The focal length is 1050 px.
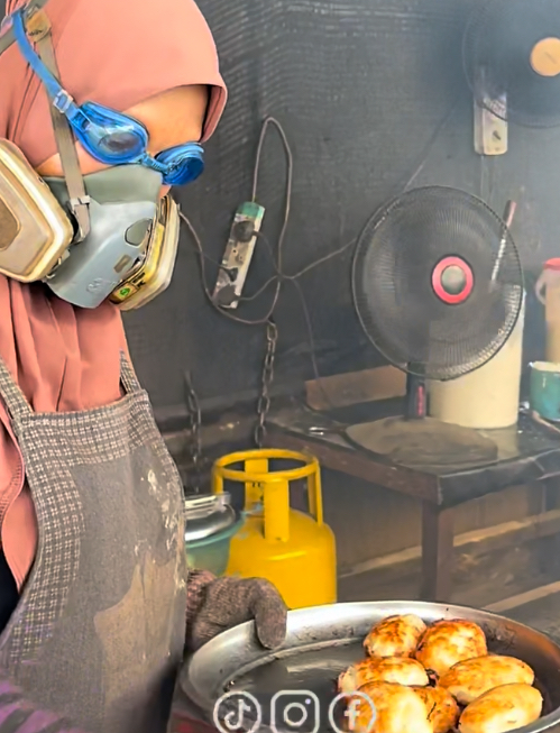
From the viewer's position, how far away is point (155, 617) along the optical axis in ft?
5.80

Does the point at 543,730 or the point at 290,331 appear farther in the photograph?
the point at 290,331

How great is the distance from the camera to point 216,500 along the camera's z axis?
11.2 ft

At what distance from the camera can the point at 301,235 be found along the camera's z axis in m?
4.41

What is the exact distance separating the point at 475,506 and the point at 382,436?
119 centimetres

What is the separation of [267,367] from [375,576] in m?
1.13

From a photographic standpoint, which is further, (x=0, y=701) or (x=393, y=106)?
(x=393, y=106)

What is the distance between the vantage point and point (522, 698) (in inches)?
72.7

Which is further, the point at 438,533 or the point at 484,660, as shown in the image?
the point at 438,533

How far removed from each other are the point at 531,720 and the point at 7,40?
4.71 ft

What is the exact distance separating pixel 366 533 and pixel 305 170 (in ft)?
5.42

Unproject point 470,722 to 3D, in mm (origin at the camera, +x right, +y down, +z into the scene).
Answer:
(345, 643, 1876)

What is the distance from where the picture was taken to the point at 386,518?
4.84m

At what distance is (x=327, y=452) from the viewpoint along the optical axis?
4.16 meters

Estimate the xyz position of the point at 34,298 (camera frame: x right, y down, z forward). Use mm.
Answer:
(-386, -107, 1666)

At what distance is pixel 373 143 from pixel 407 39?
0.47 metres

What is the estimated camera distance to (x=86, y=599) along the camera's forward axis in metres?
1.59

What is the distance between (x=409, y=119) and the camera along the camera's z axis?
15.3 feet

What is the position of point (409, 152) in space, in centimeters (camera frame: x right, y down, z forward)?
(57, -94, 467)

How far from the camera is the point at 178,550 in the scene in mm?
1877

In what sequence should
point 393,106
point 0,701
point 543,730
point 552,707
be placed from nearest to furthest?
point 0,701, point 543,730, point 552,707, point 393,106

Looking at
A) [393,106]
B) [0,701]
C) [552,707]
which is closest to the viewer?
[0,701]

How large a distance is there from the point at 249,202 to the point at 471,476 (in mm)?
1378
